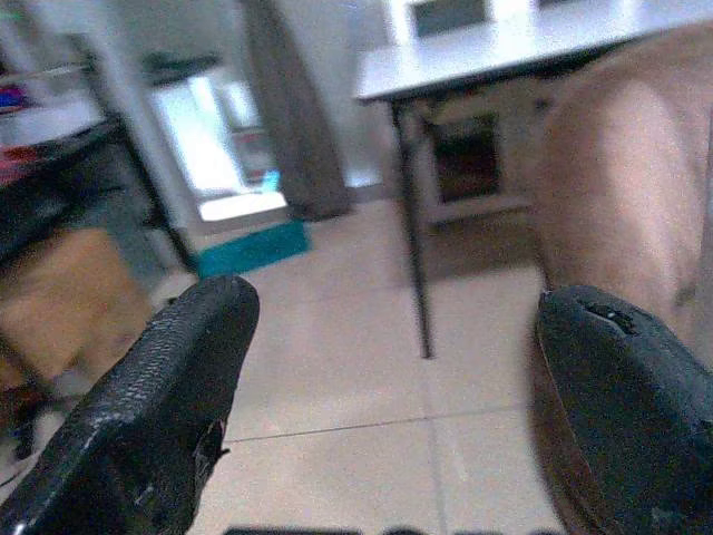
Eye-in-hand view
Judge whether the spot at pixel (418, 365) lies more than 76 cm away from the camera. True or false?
true
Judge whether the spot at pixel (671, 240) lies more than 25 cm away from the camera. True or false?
true
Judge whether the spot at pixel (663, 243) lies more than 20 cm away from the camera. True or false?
true
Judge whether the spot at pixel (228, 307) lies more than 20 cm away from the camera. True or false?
false
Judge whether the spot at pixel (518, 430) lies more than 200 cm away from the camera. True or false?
false
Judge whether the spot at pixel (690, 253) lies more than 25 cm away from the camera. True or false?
true
